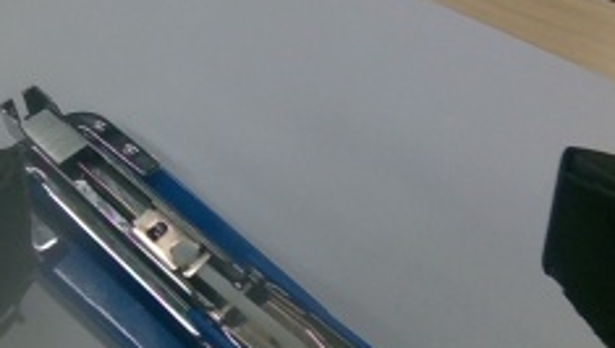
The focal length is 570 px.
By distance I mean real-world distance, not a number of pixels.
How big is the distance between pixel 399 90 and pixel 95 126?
0.434 feet

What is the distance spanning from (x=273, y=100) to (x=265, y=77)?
0.016 metres

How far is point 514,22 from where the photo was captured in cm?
33.5

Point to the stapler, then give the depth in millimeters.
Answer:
[205, 278], 157 millimeters

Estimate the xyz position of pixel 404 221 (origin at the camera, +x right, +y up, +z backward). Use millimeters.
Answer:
(34, -17, -214)

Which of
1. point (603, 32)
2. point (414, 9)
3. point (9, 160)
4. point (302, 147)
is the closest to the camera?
point (9, 160)

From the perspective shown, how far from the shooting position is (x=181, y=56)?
0.856ft

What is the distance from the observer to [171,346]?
0.165 metres

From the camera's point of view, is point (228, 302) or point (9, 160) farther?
point (228, 302)

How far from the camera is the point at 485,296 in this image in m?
0.199

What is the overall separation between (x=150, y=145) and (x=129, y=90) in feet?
0.115

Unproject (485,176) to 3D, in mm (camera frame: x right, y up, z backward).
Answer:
(68, 0, -231)

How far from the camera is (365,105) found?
250mm

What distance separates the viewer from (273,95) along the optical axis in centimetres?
24.9

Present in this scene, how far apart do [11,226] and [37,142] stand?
111 mm

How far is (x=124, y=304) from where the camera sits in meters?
0.171

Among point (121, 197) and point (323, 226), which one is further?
point (323, 226)

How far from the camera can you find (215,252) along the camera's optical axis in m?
0.163
